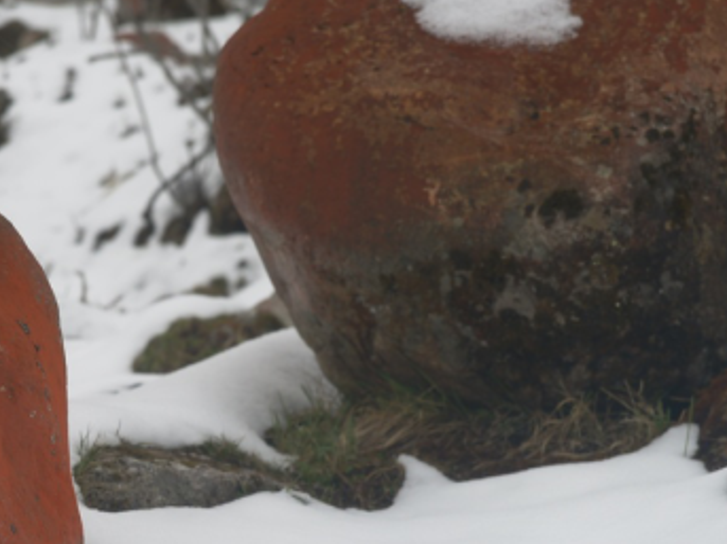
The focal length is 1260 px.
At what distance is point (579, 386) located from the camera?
3.50 meters

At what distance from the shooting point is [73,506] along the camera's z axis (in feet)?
8.24

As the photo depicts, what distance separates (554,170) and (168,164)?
16.4ft

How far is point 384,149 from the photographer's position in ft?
11.0

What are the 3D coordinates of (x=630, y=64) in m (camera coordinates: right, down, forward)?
(0.66, -0.52, 3.32)

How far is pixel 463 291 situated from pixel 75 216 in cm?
511

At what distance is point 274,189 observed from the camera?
3.49m

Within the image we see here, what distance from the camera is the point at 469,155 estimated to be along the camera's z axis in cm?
330

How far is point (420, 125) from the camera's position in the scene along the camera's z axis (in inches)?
131

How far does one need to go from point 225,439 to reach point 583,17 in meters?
1.47

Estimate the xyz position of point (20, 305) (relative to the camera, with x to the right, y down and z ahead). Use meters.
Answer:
(-0.71, 0.07, 2.55)

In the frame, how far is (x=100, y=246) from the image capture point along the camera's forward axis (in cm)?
756

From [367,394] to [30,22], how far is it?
9.51 metres

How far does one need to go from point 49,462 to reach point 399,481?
122cm

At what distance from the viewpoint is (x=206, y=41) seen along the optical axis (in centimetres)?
636

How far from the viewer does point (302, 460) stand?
3.48 meters

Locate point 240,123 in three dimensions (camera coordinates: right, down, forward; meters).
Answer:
(-0.35, -0.41, 3.58)
